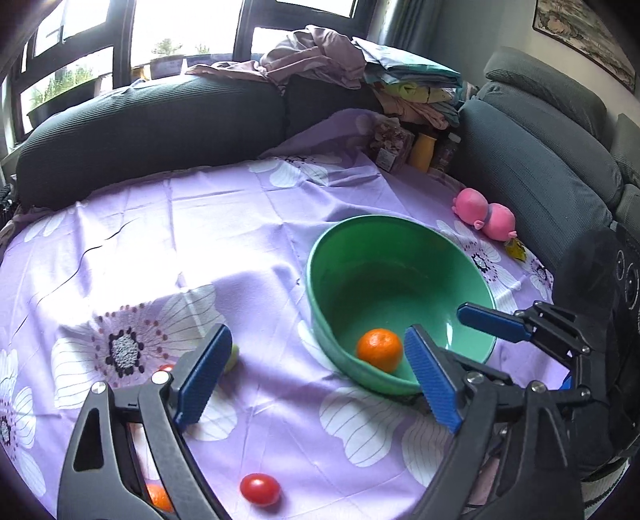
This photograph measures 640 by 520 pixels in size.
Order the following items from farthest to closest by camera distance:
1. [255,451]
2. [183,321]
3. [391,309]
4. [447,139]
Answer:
1. [447,139]
2. [391,309]
3. [183,321]
4. [255,451]

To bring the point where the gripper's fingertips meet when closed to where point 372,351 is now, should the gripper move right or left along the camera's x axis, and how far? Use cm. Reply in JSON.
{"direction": "right", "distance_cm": 4.5}

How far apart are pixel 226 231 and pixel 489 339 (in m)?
0.35

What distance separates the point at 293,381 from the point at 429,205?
47.9 cm

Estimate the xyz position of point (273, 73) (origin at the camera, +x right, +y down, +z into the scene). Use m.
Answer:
(-0.112, -0.441, 0.443)

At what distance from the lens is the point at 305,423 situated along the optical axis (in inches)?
6.77

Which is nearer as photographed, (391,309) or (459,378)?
(459,378)

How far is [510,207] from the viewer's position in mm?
527

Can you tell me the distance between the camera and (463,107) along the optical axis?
0.65m

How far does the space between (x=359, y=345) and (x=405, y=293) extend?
11.7 centimetres

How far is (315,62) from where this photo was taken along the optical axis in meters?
0.43

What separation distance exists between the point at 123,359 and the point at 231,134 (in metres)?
0.48

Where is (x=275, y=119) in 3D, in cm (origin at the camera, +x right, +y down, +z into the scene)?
(-10.7, -33.5, 49.9)

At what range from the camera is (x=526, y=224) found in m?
0.50

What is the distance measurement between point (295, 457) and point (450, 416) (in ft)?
0.52

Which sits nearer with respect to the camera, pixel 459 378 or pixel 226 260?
pixel 459 378

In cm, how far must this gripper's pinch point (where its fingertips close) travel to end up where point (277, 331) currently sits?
9.9

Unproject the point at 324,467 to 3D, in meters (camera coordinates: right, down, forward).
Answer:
(0.003, 0.165, 0.145)

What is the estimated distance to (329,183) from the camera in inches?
17.85

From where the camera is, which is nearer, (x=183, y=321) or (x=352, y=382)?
(x=352, y=382)

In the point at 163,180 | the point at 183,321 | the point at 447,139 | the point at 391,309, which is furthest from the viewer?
the point at 447,139

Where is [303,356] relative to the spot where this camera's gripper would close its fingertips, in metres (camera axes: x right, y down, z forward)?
(-0.015, 0.046, 0.068)

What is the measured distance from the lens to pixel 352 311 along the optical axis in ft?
0.89

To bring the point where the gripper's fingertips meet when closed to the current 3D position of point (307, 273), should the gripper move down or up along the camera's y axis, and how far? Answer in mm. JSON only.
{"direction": "up", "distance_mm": 25}

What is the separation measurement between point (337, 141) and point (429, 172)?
30.6 cm

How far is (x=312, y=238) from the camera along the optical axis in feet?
1.09

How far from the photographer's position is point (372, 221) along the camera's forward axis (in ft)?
0.92
